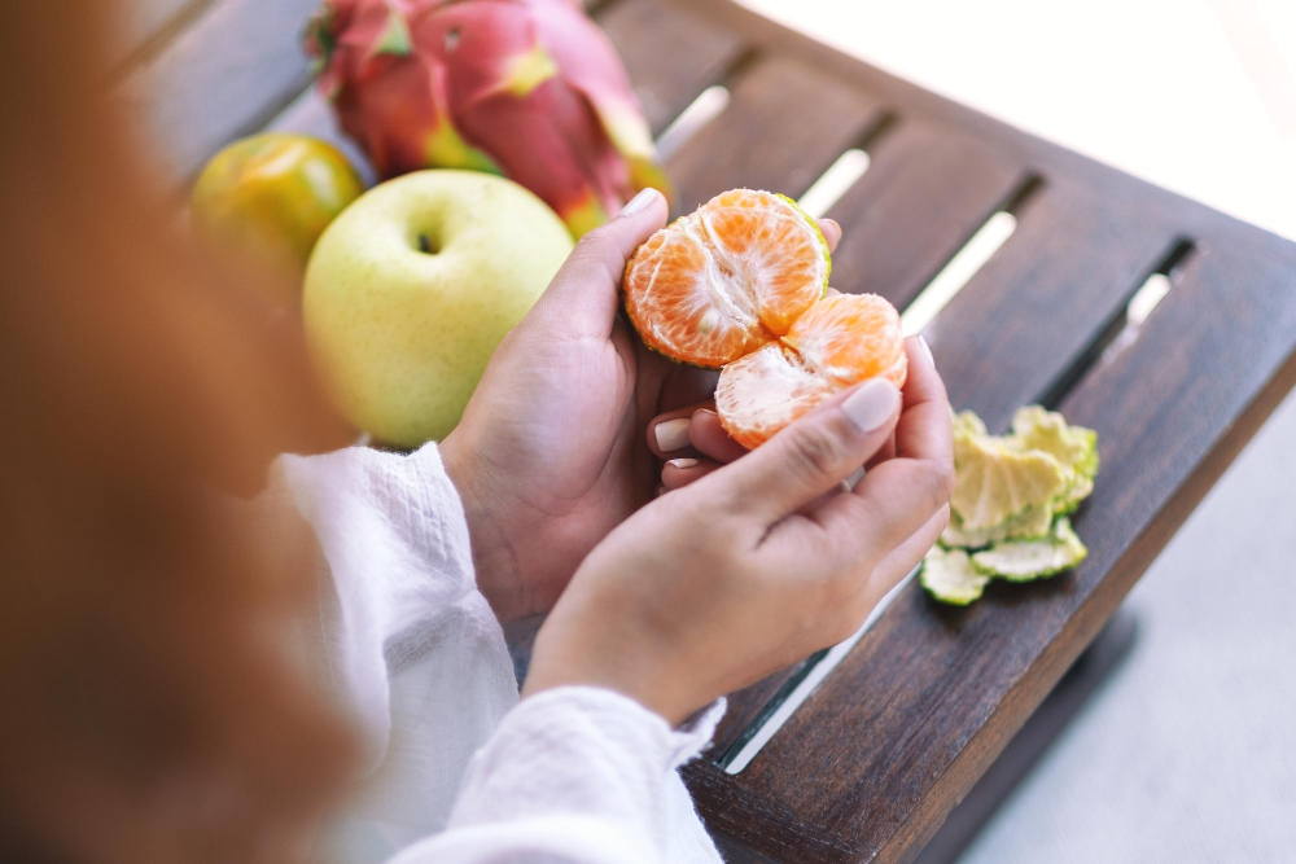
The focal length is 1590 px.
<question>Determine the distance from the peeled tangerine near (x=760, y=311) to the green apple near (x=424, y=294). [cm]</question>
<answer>11.8</answer>
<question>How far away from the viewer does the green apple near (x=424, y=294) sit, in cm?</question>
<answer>53.1</answer>
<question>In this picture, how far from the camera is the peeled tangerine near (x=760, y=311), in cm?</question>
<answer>48.8</answer>
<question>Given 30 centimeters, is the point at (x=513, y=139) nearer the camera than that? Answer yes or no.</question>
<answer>No</answer>
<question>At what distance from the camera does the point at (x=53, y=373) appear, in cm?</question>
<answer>28.8</answer>
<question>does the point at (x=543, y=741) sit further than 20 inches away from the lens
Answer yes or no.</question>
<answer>No</answer>
